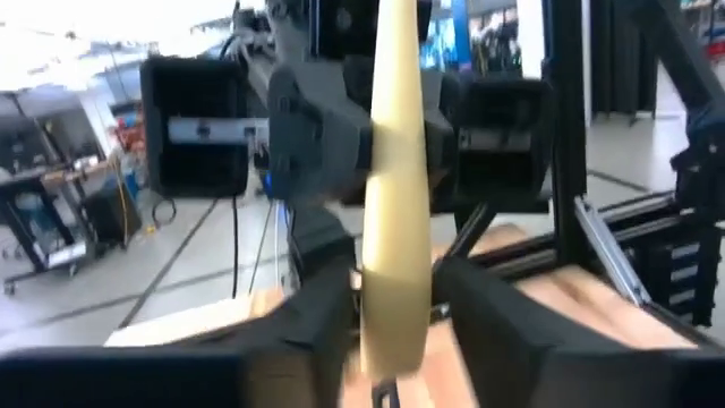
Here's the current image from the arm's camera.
1. What left-right shift would put the TCP in line with the cream utensil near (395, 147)? Use cm. Just the number. Positive means left.
+0.2
2. distance camera the cream utensil
Use cm. Just the number.
9.8
